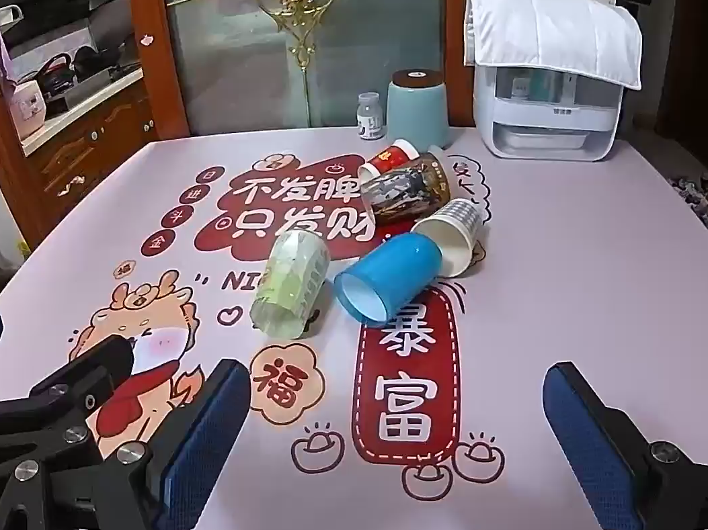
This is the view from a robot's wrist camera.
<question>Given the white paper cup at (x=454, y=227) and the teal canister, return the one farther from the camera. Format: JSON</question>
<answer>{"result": "teal canister"}</answer>
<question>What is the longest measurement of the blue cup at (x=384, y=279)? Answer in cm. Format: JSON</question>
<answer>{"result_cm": 11.4}</answer>
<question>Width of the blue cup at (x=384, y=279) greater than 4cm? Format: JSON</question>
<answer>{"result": true}</answer>
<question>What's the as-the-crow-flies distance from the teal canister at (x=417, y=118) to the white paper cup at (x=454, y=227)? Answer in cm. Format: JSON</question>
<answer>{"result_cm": 31.1}</answer>
